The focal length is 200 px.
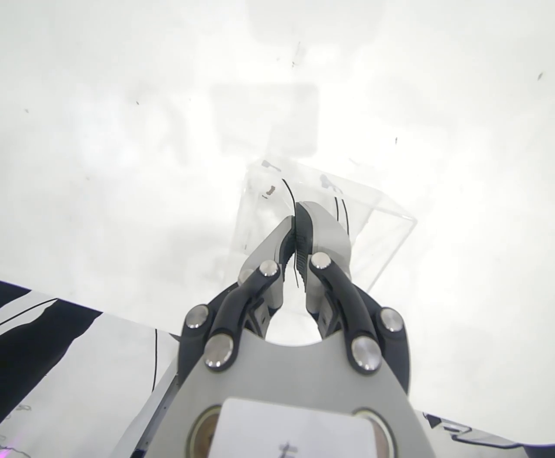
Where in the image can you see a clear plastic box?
[380, 234]

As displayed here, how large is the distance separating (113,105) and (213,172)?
0.07 meters

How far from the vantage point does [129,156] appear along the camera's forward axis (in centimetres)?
13.7

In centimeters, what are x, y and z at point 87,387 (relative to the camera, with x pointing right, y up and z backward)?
(-165.5, -138.4, -153.1)

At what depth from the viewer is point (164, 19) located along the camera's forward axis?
104 millimetres

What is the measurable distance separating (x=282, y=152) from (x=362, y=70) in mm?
65

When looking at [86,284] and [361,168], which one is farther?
[86,284]

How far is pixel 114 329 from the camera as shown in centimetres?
124.4

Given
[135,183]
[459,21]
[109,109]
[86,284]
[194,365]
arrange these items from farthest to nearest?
[86,284] → [135,183] → [109,109] → [459,21] → [194,365]

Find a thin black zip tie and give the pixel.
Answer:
(290, 193)

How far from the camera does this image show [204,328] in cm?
6.8

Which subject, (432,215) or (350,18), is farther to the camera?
(432,215)

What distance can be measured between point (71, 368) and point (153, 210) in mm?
2326

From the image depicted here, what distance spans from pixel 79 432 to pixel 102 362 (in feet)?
3.67

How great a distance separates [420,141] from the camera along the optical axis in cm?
12.2

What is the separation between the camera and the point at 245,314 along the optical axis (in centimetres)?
7.0

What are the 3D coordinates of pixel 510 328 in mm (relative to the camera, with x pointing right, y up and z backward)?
(210, -111, -187)

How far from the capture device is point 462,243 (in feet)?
0.50

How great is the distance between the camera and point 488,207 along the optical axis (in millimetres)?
138
